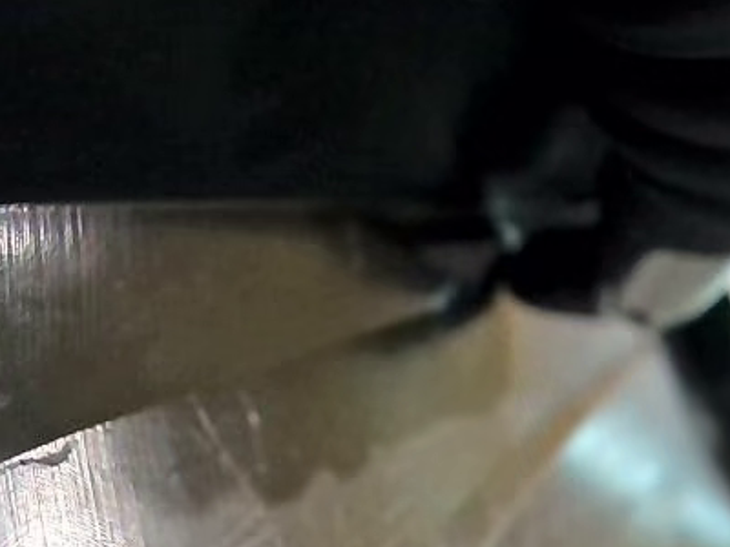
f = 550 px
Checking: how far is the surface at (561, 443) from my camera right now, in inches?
4.5 inches.
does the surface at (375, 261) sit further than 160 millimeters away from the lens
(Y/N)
N.
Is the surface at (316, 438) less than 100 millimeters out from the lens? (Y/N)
Y.
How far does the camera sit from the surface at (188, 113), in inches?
2.1 inches.
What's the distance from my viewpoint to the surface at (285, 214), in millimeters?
66 millimeters.
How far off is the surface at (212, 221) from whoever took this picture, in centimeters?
6.0 centimeters.
